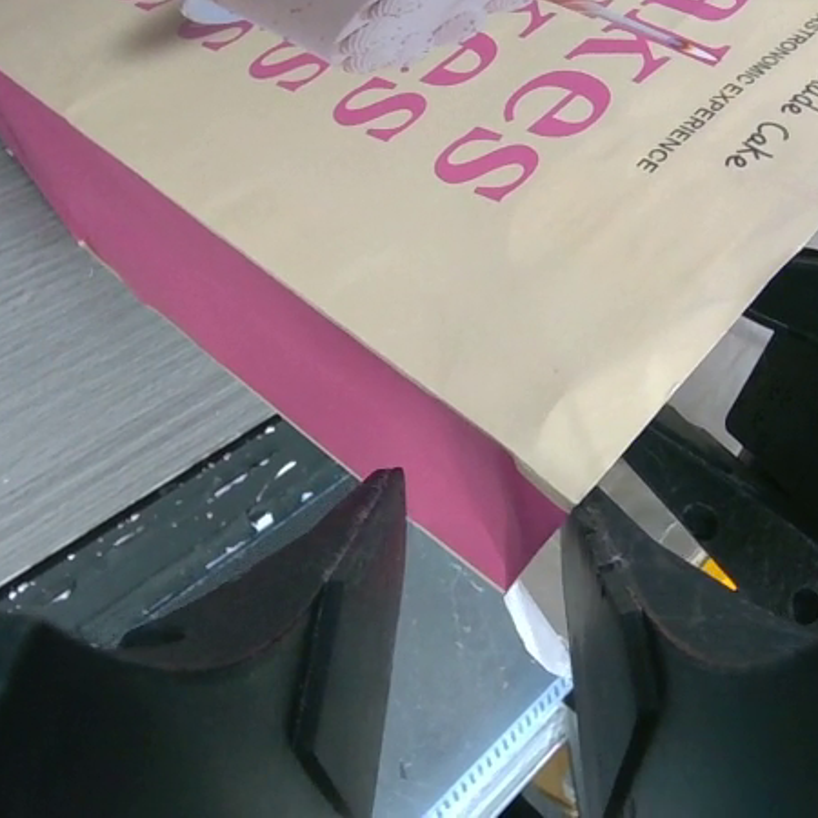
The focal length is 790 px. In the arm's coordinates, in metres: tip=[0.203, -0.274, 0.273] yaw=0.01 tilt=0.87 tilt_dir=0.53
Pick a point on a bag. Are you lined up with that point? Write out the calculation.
Bag: at (457, 213)
Going straight down, the gripper lands at: (23, 221)
Gap right in the image ≈ 0.011 m
Gap up in the image ≈ 0.046 m
Image right, in the arm's axes = (cos(yaw), sin(yaw)) = (cos(0.01), sin(0.01)) = (1.000, 0.010)
Image up, in the arm's axes = (-sin(yaw), cos(yaw)) = (-0.010, 1.000)
Move = gap right · image right + gap up · image up = 0.011 · (1.000, 0.010) + 0.046 · (-0.010, 1.000) = (0.011, 0.046) m
New position = tip + move = (0.203, -0.274) + (0.011, 0.046) = (0.214, -0.228) m
Length of the move = √(0.011² + 0.046²) = 0.047 m
Lined up (within 0.02 m)? 0.047 ≥ 0.02, so no
